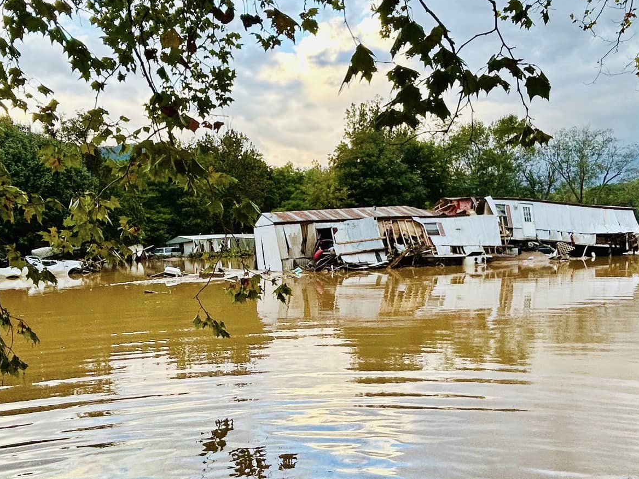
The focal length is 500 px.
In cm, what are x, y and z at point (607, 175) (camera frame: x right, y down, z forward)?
(3782, -798, 6940)

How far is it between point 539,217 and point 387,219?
13.1m

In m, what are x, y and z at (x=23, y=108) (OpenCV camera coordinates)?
(-2.58, -1.12, 4.35)

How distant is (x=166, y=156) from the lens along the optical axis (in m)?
3.11

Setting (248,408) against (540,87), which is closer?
(540,87)

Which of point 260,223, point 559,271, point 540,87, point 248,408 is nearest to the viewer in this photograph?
point 540,87

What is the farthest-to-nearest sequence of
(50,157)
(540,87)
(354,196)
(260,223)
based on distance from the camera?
(354,196)
(260,223)
(50,157)
(540,87)

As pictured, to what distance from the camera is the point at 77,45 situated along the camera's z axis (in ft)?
13.4

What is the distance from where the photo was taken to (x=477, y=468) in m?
4.99

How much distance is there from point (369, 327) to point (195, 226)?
152 ft

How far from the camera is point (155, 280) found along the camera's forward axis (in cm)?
2916

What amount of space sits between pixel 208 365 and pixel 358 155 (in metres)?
40.8

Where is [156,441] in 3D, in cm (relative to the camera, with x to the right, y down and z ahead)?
(-201, 250, 583)

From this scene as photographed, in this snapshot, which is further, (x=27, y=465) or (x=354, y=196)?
(x=354, y=196)

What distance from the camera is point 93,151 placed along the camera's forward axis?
150 inches

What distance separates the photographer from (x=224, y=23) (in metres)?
3.44

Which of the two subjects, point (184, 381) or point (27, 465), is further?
point (184, 381)

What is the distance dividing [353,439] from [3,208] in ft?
14.6

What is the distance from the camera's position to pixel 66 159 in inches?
166

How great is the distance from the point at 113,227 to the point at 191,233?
54731mm

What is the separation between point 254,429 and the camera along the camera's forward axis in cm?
625

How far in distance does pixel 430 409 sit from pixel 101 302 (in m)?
16.9

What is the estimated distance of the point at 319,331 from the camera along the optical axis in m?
13.3
